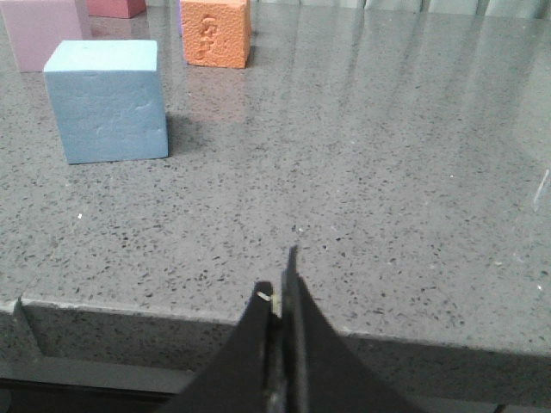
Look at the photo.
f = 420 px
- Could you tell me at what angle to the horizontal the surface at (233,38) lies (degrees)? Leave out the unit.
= 87
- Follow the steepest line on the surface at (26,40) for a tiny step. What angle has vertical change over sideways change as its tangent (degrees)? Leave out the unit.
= 90
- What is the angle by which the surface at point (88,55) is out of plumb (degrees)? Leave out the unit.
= 89
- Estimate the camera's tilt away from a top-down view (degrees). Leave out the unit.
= 54
